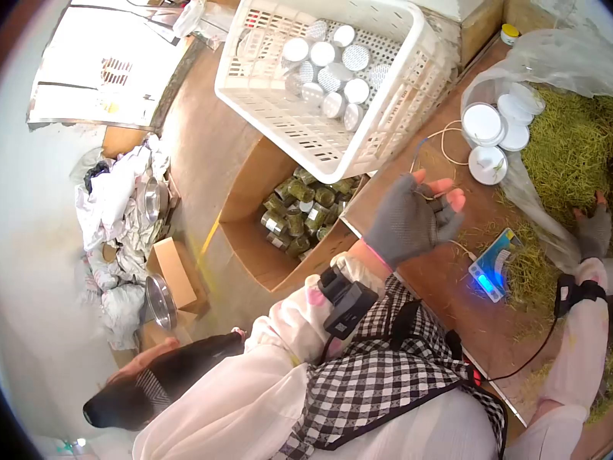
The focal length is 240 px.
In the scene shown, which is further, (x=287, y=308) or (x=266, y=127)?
(x=266, y=127)

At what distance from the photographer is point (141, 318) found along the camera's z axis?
156.08 inches

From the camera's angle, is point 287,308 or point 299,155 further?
point 299,155

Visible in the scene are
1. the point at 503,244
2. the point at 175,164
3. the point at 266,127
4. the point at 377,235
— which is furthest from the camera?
the point at 175,164

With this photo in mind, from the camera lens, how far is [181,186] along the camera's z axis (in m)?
2.361

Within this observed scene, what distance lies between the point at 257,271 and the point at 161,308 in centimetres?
186.8

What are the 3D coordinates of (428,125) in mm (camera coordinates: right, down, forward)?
(261, -234, 431)

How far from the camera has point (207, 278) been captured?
7.002ft

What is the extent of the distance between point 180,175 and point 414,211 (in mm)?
2645

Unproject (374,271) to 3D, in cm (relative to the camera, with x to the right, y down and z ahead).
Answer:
(8.6, 5.2, 28.5)

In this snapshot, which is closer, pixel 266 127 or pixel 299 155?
pixel 299 155

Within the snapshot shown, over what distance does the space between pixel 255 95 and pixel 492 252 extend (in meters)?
0.773

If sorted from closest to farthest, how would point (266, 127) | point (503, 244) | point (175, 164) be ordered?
1. point (503, 244)
2. point (266, 127)
3. point (175, 164)

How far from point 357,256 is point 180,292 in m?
2.093

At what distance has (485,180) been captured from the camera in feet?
1.170

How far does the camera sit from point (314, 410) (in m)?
0.159

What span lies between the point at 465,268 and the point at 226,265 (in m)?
1.885

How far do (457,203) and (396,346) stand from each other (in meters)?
0.218

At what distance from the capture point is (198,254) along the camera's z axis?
86.85 inches

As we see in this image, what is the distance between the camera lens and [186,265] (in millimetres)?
2367

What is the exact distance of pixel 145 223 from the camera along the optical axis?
2.398m

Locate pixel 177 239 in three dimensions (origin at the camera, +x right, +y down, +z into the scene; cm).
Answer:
(-155.8, 9.9, 254.7)

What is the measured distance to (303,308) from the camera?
0.912ft
